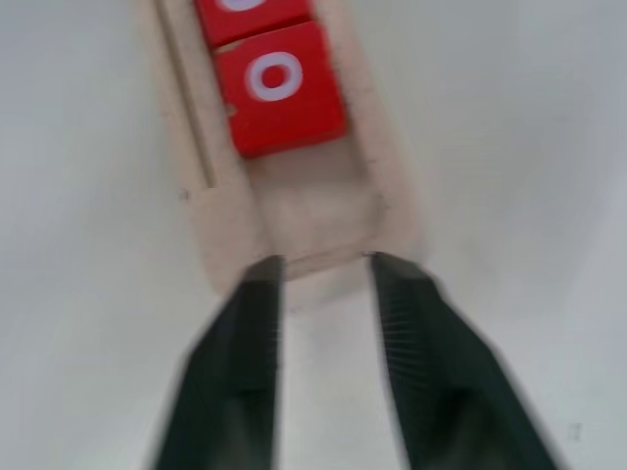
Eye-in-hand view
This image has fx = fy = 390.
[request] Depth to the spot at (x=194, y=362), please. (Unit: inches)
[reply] 2.6 inches
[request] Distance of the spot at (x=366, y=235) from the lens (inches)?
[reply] 4.5 inches
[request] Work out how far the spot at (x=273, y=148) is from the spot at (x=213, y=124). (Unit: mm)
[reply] 20 millimetres
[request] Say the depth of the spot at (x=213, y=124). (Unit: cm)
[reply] 11.4 centimetres
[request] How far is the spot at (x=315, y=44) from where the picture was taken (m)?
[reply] 0.108 metres
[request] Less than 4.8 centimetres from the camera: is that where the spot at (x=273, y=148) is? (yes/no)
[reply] No
